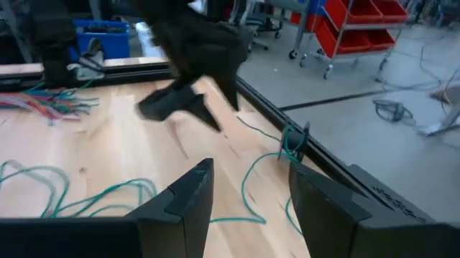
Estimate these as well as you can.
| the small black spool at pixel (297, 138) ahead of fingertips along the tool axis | 24.2 cm |
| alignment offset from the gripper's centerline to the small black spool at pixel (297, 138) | right: 9.4 cm, down: 8.5 cm |
